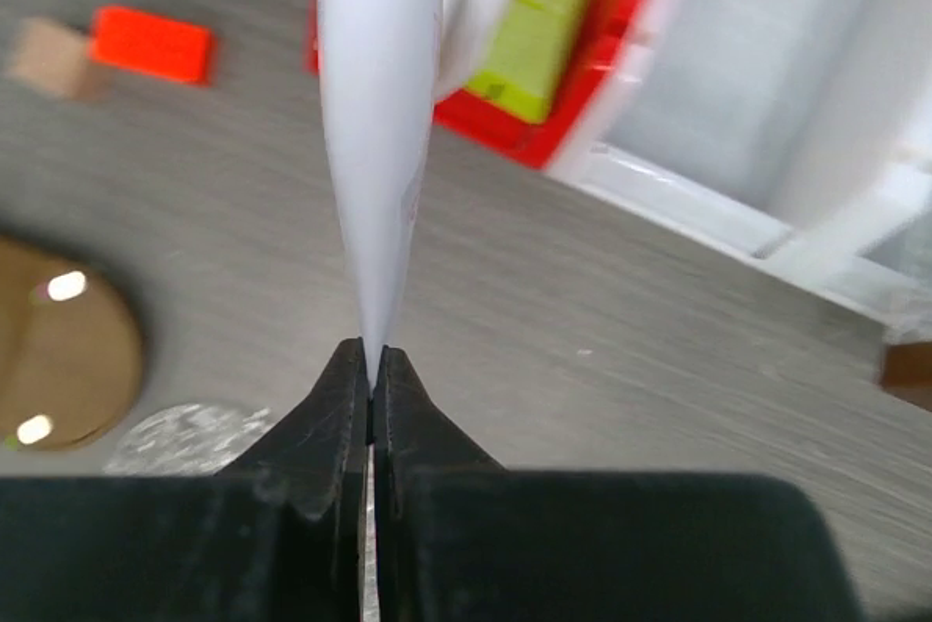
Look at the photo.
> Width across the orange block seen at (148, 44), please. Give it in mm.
Approximately 27 mm
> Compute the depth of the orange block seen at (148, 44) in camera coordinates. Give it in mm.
Approximately 318 mm
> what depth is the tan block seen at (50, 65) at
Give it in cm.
Approximately 31.7 cm
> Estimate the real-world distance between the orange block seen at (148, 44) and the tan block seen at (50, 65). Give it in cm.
Approximately 4.7 cm
